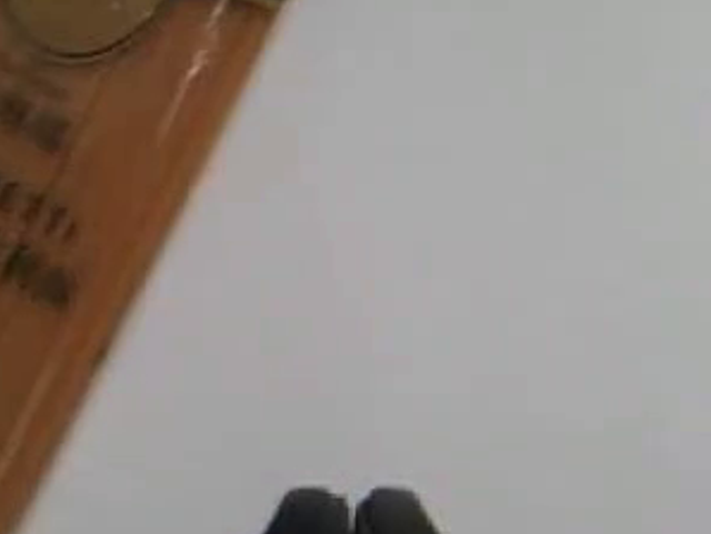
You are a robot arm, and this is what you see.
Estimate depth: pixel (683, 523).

27.4 cm

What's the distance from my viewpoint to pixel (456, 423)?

28.7 cm

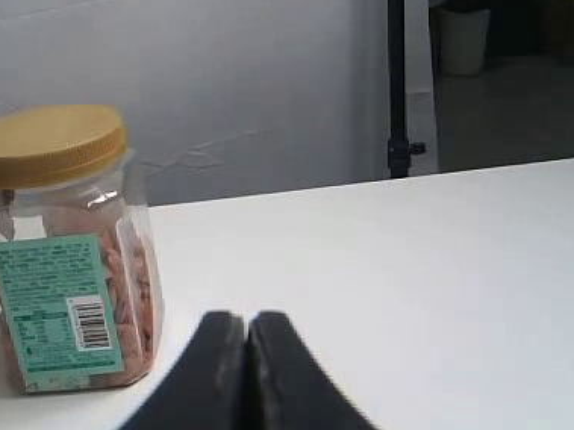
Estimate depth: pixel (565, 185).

67.9 cm

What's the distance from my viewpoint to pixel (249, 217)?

67.6 cm

